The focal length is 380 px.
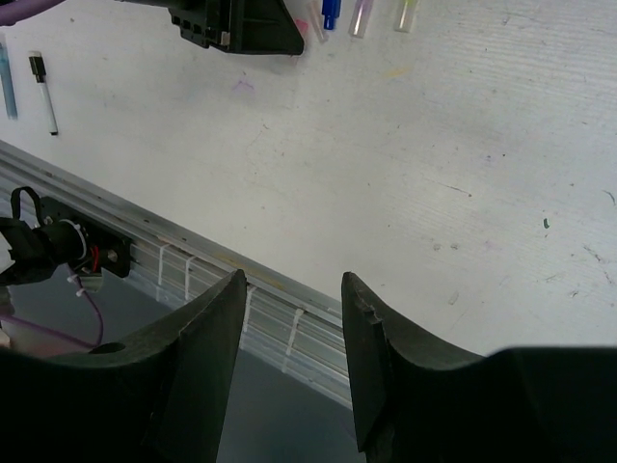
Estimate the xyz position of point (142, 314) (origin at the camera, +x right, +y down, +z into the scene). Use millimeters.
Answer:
(-263, 122, 592)

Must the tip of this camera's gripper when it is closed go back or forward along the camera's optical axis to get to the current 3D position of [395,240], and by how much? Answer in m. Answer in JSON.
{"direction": "forward", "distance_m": 0.215}

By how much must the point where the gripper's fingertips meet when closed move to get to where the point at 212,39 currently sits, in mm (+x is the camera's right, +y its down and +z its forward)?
(-62, -158, 118)

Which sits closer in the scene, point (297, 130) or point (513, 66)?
point (513, 66)

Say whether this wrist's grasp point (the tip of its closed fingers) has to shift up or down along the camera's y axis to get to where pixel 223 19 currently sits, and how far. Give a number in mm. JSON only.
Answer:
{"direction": "up", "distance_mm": 171}

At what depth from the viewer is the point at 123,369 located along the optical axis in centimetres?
5.3

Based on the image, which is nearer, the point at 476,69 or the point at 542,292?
the point at 476,69

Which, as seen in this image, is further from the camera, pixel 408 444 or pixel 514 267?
pixel 514 267

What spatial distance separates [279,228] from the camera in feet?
1.380

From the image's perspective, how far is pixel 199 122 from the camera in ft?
1.403

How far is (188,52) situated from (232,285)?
369 mm

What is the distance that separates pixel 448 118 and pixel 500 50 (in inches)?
2.32

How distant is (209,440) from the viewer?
0.098 m

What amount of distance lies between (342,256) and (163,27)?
12.49 inches

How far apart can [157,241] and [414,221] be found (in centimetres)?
35.8

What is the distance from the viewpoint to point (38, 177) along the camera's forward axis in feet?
2.013

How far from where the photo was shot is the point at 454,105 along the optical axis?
307 mm

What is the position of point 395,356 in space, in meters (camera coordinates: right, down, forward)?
(0.016, 0.022, 0.071)

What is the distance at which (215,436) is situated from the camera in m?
0.104

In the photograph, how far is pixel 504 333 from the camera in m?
0.343

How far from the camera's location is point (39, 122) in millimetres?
561

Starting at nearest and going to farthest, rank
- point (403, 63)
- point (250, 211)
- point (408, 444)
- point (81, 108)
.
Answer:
1. point (408, 444)
2. point (403, 63)
3. point (250, 211)
4. point (81, 108)

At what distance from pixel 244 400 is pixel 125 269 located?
0.860 ft

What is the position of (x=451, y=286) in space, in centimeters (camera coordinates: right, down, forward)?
(13.4, 4.7, 35.3)

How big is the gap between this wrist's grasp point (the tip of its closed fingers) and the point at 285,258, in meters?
0.280

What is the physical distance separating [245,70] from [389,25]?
5.92 inches

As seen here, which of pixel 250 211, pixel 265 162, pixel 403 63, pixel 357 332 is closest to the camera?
pixel 357 332
